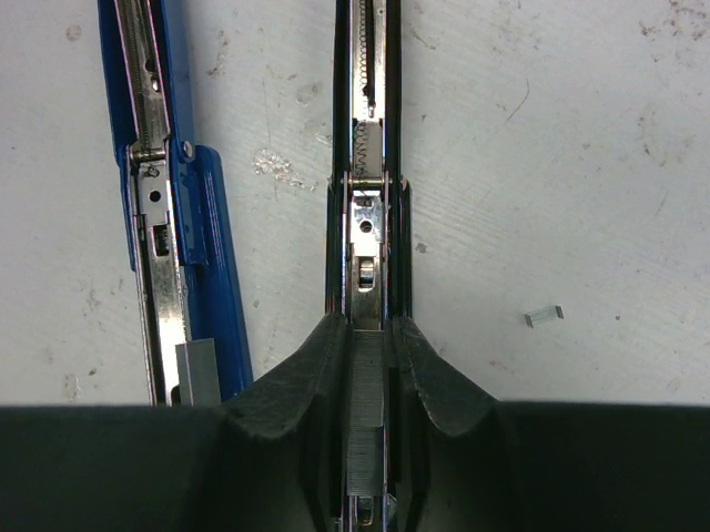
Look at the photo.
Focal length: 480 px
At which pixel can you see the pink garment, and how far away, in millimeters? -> I don't see any pink garment in this image.
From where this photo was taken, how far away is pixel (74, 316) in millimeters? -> Somewhere near 201 mm.
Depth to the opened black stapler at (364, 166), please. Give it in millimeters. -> Depth: 164 mm.
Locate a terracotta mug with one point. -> This photo doesn't show any terracotta mug.
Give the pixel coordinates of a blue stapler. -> (164, 222)
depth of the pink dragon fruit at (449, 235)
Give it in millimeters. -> There isn't a pink dragon fruit in this view.
